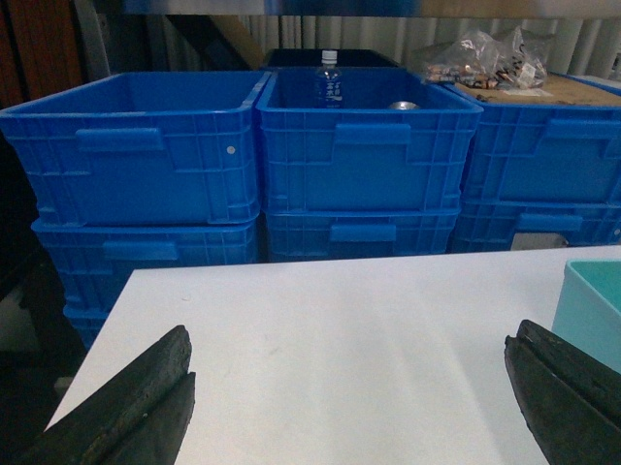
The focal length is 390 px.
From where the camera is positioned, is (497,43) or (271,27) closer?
(497,43)

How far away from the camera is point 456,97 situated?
623mm

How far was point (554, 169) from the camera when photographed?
62.6 cm

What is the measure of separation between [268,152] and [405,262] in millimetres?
254

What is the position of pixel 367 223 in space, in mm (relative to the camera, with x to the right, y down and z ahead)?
(75, -29, 612)

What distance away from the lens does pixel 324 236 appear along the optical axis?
62.4cm

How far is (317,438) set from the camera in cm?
34.0

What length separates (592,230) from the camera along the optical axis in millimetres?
676

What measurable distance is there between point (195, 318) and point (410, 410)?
267 mm

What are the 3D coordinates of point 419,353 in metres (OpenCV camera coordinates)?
(0.110, 0.121, 0.429)

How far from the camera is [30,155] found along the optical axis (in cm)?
49.5

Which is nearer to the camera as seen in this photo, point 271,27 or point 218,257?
point 218,257

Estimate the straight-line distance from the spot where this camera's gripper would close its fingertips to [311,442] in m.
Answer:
0.28

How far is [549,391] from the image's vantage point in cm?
8.7

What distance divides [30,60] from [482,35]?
0.87m

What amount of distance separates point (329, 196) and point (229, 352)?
27.5 centimetres

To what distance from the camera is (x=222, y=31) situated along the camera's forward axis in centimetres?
122.2

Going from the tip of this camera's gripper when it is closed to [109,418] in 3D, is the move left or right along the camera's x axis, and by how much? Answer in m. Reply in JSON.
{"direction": "left", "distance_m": 0.045}

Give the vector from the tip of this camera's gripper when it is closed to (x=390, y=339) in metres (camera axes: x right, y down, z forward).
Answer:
(0.072, 0.088, 0.345)

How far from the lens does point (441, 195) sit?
23.80 inches

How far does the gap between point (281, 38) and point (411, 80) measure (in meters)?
1.18

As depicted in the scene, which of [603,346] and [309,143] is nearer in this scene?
[603,346]

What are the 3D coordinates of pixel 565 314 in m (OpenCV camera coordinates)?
(0.250, 0.074, 0.397)

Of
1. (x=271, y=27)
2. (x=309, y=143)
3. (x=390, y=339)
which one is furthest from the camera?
(x=271, y=27)

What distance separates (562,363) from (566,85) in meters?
0.92

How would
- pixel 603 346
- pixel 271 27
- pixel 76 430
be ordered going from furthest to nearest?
pixel 271 27
pixel 603 346
pixel 76 430

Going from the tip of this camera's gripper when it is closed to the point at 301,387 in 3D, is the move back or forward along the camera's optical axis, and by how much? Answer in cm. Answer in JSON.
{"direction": "forward", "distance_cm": 28.7}
